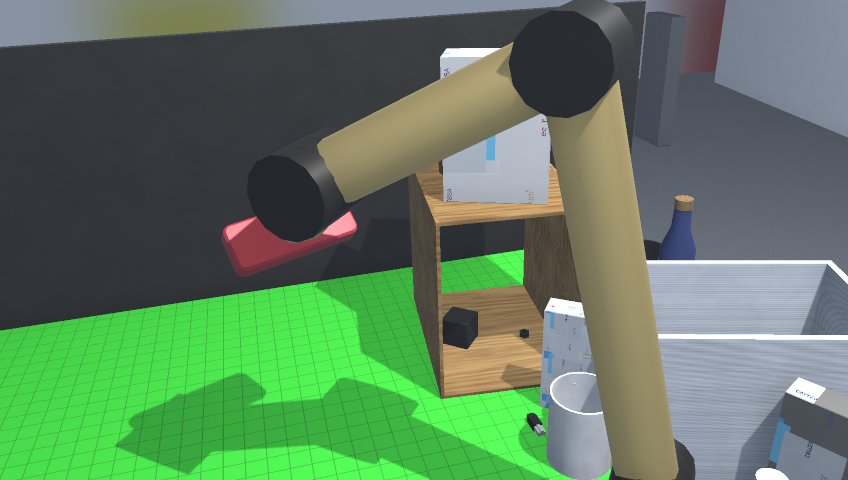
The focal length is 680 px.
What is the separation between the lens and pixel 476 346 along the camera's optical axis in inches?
46.20

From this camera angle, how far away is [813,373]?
80.6cm

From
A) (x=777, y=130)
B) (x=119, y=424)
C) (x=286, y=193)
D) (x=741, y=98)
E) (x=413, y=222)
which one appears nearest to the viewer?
(x=286, y=193)

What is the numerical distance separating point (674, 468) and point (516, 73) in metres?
0.45

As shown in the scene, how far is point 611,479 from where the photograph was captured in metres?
0.75

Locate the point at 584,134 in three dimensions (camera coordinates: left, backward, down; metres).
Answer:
(-0.139, -0.593, -0.092)

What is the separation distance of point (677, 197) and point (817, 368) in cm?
42.0

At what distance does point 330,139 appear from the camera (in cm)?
65.1

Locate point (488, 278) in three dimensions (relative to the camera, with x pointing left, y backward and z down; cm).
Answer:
(-13.3, -140.2, 7.9)

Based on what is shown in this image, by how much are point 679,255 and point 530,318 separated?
28.1 centimetres

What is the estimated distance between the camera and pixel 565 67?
1.842 ft

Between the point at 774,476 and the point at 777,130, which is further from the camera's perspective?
the point at 777,130

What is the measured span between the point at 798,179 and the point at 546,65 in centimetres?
352.4

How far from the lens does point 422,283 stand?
3.812ft

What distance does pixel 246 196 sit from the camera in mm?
1304

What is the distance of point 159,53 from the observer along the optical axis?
1163 mm

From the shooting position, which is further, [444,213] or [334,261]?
[334,261]
